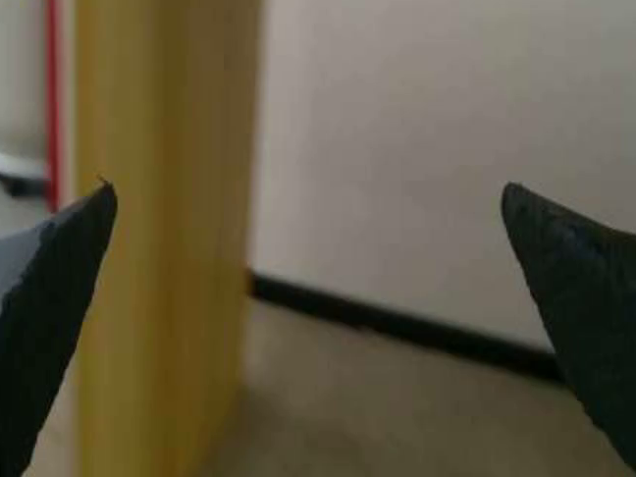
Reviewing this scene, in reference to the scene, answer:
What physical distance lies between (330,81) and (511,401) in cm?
54.7

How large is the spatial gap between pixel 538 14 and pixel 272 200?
0.56 metres

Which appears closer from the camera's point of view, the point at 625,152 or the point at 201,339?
the point at 201,339

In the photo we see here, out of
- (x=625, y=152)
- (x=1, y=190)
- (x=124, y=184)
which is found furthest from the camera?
(x=1, y=190)

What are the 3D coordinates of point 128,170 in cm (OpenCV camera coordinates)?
(-17.2, -4.6, 41.5)

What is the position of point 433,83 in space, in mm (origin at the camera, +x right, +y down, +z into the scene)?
(212, -217, 900)

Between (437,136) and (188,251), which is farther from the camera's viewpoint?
(437,136)

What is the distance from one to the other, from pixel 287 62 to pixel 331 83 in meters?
0.10

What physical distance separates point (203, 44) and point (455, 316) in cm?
65.8

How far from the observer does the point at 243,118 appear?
0.67m

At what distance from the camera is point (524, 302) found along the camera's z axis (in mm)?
933

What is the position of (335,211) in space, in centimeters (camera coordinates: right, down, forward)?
(3.2, -4.3, 98.4)

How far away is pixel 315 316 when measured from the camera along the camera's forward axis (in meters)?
1.03

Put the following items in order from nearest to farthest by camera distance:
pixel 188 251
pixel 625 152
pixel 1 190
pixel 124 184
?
pixel 124 184 → pixel 188 251 → pixel 625 152 → pixel 1 190

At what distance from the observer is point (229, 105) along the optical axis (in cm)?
61.4

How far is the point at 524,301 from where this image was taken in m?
0.93

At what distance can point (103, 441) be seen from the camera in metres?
0.44

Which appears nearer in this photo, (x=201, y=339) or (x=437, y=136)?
(x=201, y=339)

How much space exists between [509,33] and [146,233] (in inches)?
27.42

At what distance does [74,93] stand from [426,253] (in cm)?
73.9

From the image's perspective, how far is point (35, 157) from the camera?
1.35m

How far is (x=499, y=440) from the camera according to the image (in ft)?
2.59

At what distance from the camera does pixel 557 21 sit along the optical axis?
0.84 metres
